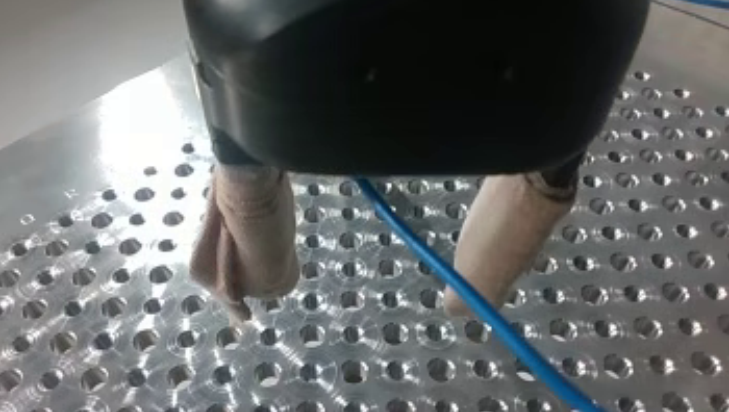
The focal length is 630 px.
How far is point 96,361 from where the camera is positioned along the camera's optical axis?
0.672 feet

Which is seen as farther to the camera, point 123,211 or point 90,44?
point 90,44

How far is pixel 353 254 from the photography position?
236 mm

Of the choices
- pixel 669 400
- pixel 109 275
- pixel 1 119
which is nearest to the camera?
pixel 669 400

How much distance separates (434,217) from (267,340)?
8.2 cm

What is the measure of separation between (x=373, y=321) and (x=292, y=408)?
4.1cm

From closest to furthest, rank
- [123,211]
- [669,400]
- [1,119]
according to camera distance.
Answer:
[669,400] → [123,211] → [1,119]

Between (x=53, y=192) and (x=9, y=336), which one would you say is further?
(x=53, y=192)

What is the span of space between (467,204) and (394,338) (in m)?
0.069

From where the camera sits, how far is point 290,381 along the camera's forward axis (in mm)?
200

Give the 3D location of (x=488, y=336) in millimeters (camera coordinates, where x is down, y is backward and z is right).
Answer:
(44, -213, 42)

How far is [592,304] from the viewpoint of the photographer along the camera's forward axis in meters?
0.221

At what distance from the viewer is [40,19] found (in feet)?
1.171

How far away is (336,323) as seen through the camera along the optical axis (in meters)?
0.216

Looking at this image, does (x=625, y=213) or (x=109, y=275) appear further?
(x=625, y=213)

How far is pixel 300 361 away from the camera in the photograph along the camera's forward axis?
205 mm

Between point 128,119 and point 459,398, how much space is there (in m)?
0.195

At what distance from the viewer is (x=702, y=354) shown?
208 mm

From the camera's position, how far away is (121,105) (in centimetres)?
29.8

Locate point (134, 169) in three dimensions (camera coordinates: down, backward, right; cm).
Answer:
(-1.5, -26.8, -9.8)

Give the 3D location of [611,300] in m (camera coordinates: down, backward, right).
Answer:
(0.033, -0.223, 0.086)

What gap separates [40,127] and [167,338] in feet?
0.463

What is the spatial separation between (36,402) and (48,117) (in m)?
0.153
